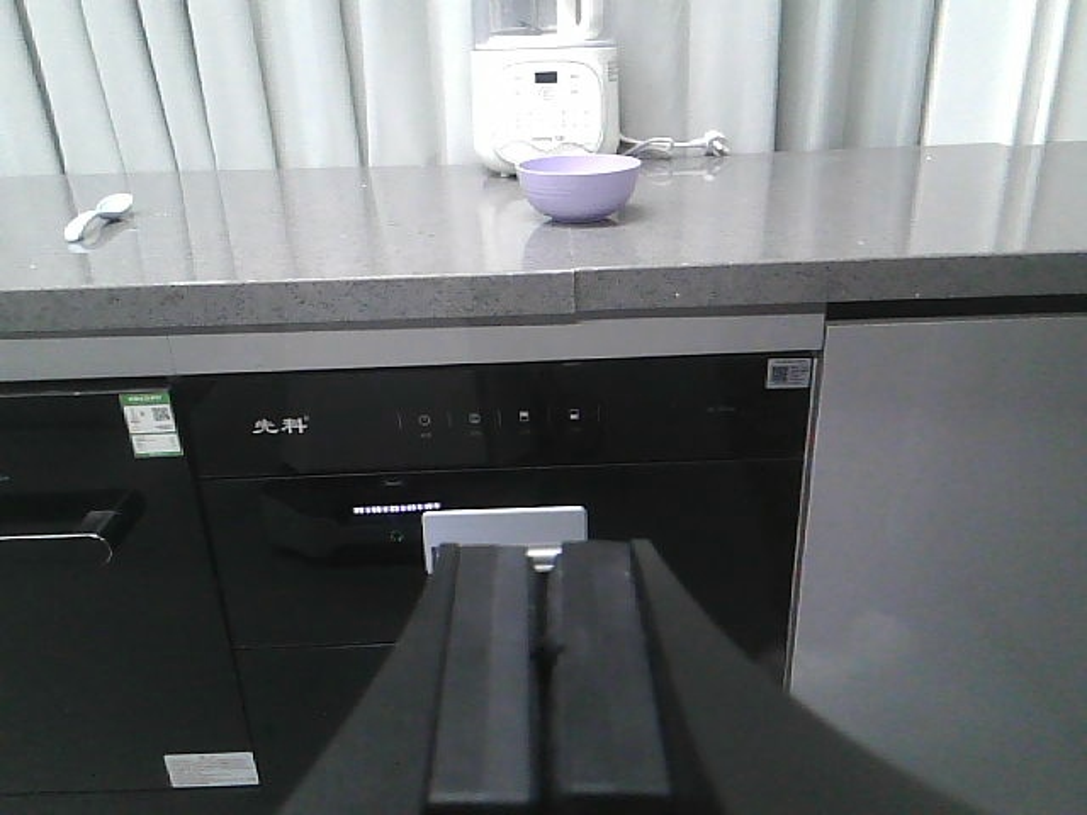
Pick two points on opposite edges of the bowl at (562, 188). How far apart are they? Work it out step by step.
Actual size: about 11.7 cm
Edges: (522, 188), (634, 188)
Apparent size = 634 - 522 = 112 px
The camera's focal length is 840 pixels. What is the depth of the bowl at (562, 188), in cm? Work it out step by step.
Distance = focal length * actual size / apparent size = 840 * 11.7 / 112 = 87.8 cm
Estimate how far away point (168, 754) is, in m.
0.947
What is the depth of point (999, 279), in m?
0.749
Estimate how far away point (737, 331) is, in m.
0.767
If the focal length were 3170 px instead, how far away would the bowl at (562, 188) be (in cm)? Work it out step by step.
Distance = focal length * actual size / apparent size = 3170 * 11.7 / 112 = 331.2 cm
